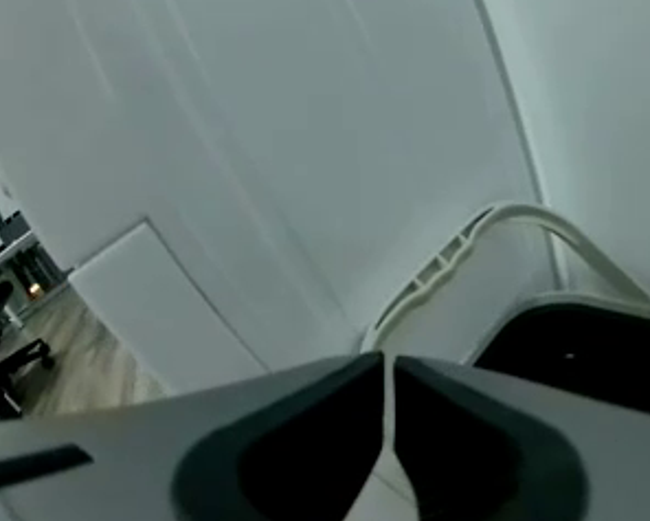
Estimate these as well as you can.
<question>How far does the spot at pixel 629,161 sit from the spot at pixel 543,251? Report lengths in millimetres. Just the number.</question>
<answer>116</answer>
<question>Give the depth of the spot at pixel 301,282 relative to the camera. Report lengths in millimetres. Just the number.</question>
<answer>163</answer>
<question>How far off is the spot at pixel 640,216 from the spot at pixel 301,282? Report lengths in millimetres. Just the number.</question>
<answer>226</answer>
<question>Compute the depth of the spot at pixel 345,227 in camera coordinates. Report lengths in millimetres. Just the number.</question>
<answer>165</answer>
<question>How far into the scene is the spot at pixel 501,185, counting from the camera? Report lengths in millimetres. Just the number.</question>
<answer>209</answer>
